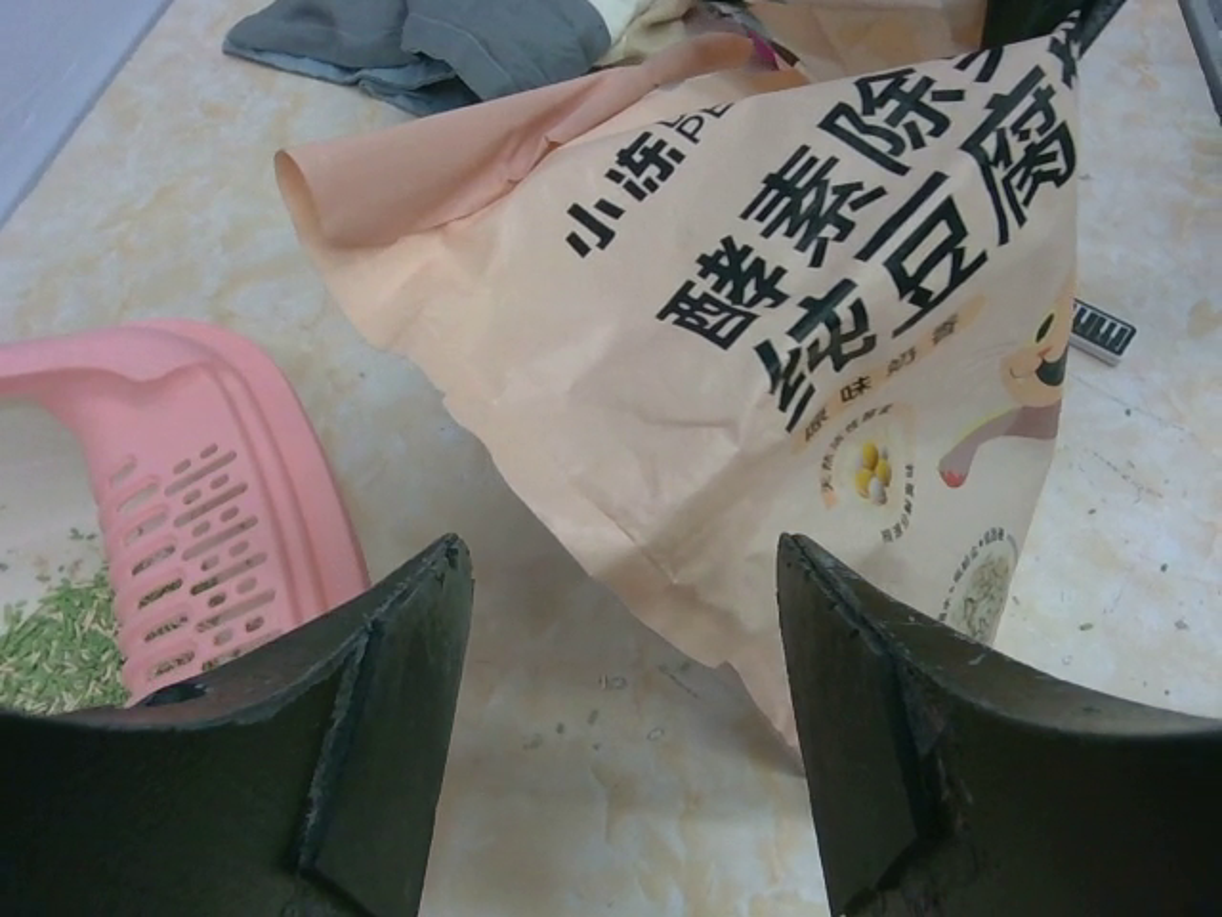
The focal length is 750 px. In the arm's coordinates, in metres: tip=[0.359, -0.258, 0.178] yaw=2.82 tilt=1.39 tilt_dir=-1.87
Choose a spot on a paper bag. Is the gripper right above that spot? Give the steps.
Paper bag: pixel (722, 319)
Spot straight below the gripper: (625, 555)
Offset right in the image: about 0.022 m
Offset up in the image: about 0.040 m
Image right, in the arm's axes = (cos(yaw), sin(yaw)) = (cos(2.82), sin(2.82)) = (-0.949, 0.316)
Image up, in the arm's axes = (-sin(yaw), cos(yaw)) = (-0.316, -0.949)
Move = offset right * image right + offset up * image up = 0.022 * (-0.949, 0.316) + 0.040 * (-0.316, -0.949) = (-0.034, -0.031) m
New position = tip + move = (0.359, -0.258) + (-0.034, -0.031) = (0.325, -0.289) m
Distance to move = sqrt((-0.034)^2 + (-0.031)^2) = 0.046 m
Lined up (within 0.02 m)? 0.046 >= 0.02, so no
